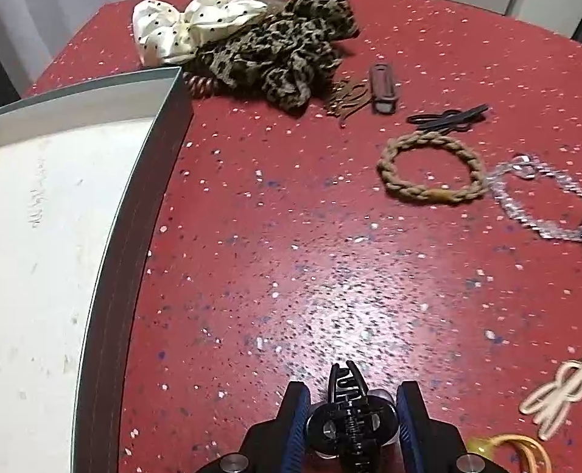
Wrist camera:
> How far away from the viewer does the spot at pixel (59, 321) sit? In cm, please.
Roughly 16.0 cm.
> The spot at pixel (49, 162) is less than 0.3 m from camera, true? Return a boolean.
True
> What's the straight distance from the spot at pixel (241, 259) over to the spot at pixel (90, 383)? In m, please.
Roughly 0.087 m in a straight line.
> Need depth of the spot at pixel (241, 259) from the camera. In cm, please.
The depth is 17.3 cm.
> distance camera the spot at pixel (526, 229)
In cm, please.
Around 17.3 cm.
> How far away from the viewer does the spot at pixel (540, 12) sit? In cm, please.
The depth is 109.4 cm.
